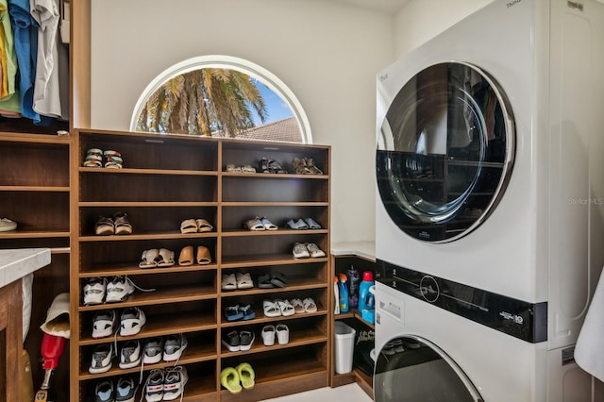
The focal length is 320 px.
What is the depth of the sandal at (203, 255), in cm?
191.3
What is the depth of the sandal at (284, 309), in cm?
204.3
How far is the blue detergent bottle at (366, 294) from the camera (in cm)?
212.7
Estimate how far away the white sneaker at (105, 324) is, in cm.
170.5
